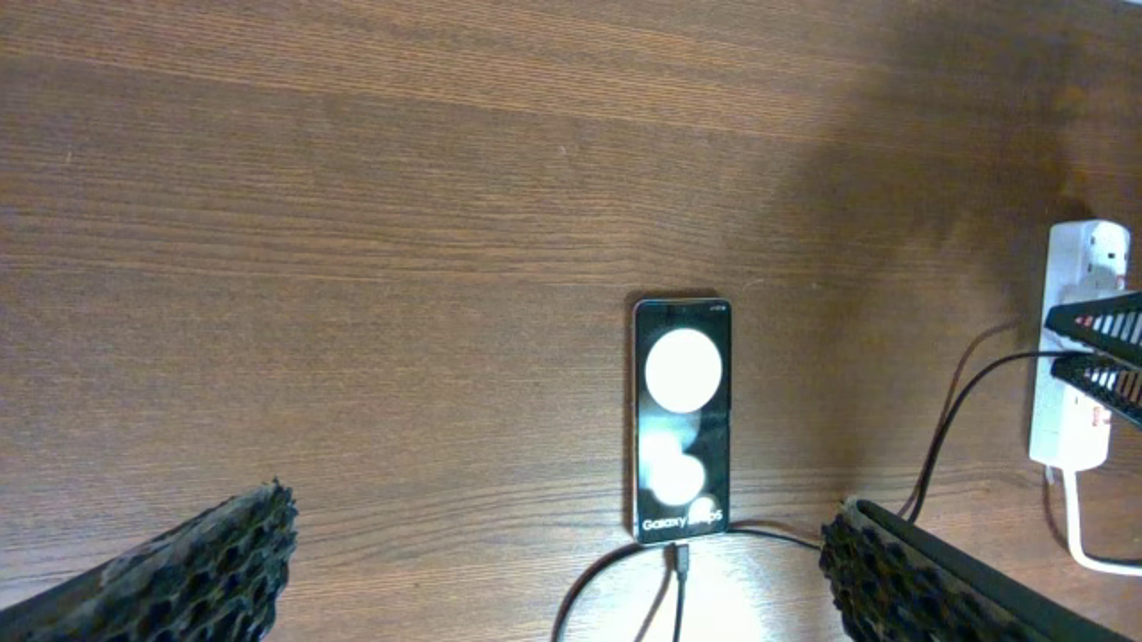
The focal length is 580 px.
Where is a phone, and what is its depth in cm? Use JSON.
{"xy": [680, 327], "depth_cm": 38.2}
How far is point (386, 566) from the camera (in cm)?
34.7
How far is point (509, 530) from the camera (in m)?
0.367
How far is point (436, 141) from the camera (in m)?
0.338
